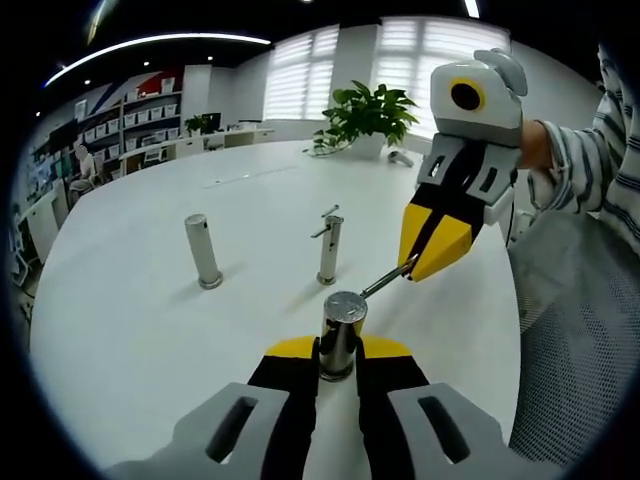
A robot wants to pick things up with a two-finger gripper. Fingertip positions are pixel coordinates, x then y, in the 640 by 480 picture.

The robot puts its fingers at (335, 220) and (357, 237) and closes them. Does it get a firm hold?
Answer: No

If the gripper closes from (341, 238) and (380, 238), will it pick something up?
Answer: No

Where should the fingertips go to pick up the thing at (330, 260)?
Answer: [[301, 248], [351, 251]]

